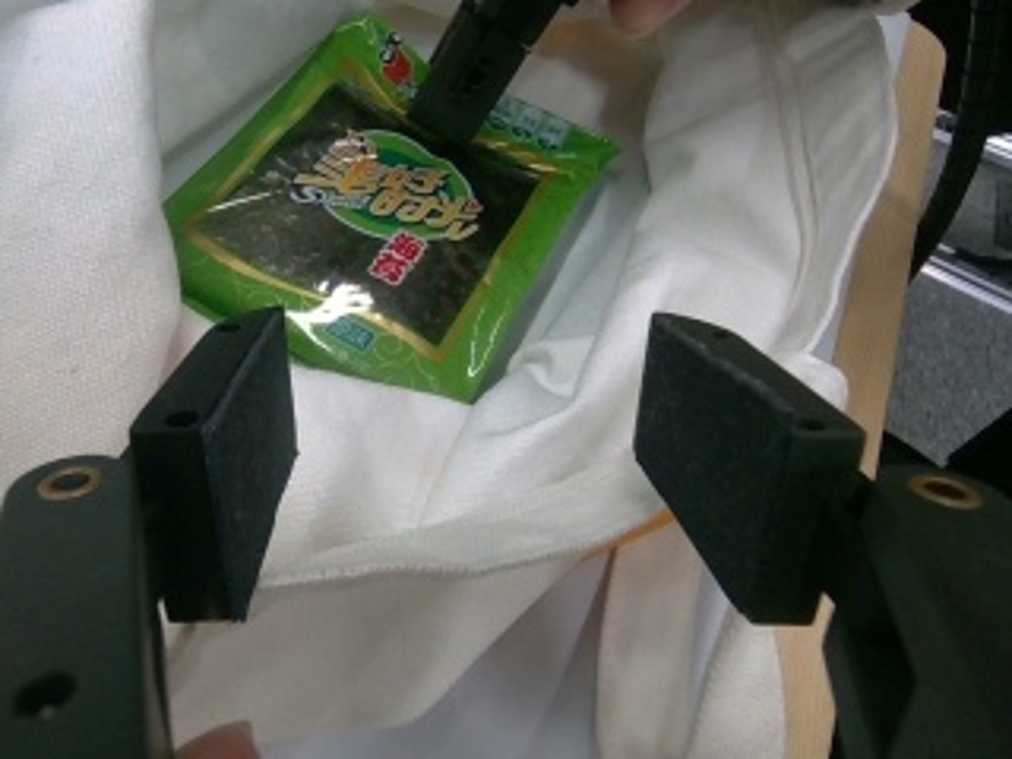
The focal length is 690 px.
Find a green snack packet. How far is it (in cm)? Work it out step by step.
Pixel: (358, 226)
Opposite edges: (236, 137), (530, 292)
Apparent size = sqrt((530 - 236)^2 + (292 - 137)^2) = 332 px
Real size ≈ 10.4 cm
Depth = focal length * real size / apparent size = 690 * 10.4 / 332 = 21.6 cm
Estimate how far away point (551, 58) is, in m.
0.285
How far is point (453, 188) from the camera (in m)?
0.223
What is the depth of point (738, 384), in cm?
8.6
